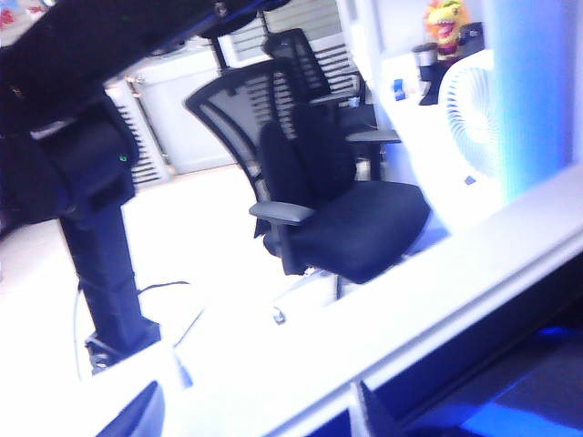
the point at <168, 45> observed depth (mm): 222
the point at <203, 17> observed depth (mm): 199
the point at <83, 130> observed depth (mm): 322
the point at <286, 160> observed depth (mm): 1302
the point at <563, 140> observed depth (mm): 350
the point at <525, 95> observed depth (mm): 335
